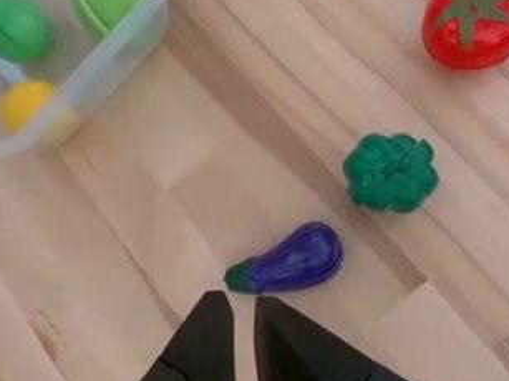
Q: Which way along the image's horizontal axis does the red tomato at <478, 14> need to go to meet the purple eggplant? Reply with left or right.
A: Left
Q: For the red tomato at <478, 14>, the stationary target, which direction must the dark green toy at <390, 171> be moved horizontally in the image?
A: Right
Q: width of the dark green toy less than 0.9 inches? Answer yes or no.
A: No
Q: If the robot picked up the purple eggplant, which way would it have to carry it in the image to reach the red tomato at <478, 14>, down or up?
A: Up
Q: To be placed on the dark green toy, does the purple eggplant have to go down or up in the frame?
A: Up
